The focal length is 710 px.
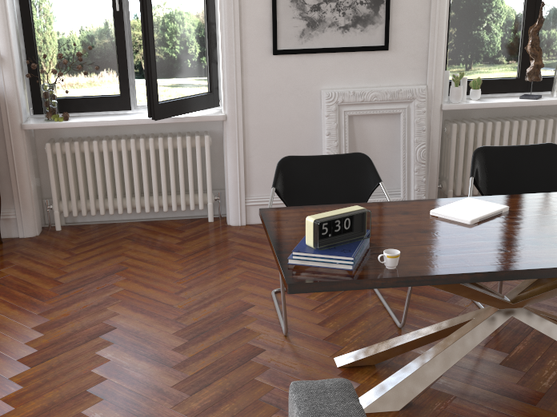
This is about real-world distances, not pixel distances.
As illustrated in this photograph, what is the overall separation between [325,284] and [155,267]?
2451 millimetres

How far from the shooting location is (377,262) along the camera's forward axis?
2.85 meters

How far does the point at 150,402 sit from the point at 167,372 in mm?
275

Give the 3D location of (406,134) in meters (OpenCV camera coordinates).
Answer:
(1.00, -0.58, 5.65)

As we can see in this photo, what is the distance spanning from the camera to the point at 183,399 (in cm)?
326

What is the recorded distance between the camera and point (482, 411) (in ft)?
10.4

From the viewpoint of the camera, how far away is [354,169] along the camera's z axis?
13.9 ft

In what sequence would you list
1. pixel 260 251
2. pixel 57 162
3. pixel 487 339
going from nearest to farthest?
pixel 487 339 → pixel 260 251 → pixel 57 162

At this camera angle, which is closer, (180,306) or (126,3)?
(180,306)

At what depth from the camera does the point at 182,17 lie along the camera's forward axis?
5266 millimetres

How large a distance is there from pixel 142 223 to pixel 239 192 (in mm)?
883

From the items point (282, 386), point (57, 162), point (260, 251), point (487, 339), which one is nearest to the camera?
point (282, 386)

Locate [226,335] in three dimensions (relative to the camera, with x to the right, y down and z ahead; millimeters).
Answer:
(-285, 704, 3877)

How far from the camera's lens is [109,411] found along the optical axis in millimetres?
3161

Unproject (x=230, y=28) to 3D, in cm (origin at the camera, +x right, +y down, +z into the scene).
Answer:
(-36, -133, 531)

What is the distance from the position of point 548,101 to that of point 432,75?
98cm

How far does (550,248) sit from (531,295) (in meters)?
0.40

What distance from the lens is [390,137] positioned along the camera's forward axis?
5736 millimetres

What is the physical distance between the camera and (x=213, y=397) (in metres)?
3.27

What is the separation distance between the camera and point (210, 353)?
3.69 metres

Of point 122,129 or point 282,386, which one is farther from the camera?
point 122,129

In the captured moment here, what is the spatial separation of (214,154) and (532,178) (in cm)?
263
